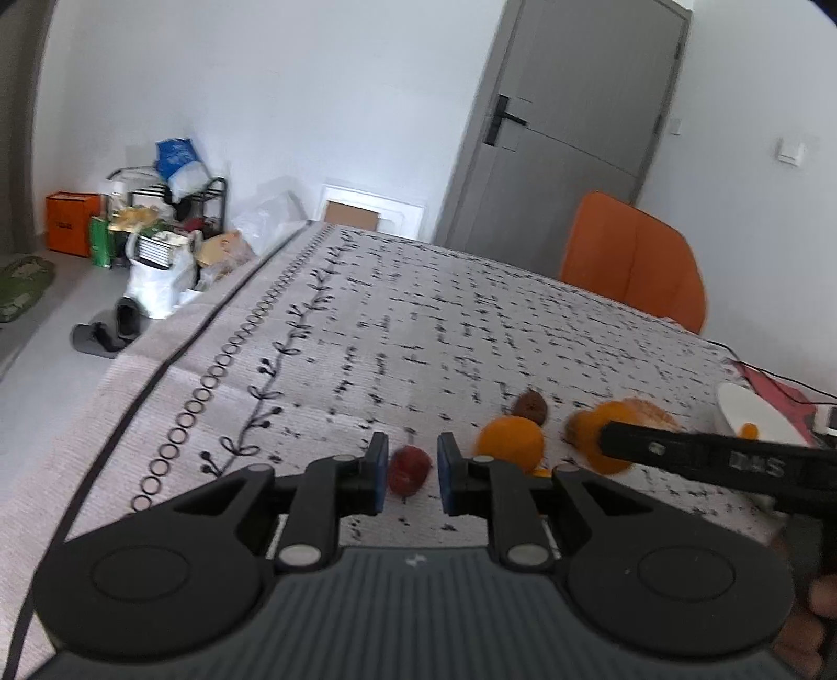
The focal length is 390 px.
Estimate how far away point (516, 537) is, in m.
0.065
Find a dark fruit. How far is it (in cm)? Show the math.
Location: (531, 405)
Endpoints: (515, 399), (548, 413)
Size in pixels = sqrt((548 - 515)^2 + (413 - 399)^2) = 36 px
True size ≈ 2.4 cm
Distance = focal length * true size / size in pixels = 390 * 2.4 / 36 = 26.0 cm
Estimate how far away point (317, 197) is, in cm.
163.1
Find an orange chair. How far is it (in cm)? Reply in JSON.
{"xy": [633, 267], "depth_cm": 81.2}
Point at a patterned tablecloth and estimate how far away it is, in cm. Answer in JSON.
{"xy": [418, 340], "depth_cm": 29.9}
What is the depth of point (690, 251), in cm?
80.0
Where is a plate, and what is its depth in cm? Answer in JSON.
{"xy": [733, 403], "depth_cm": 32.3}
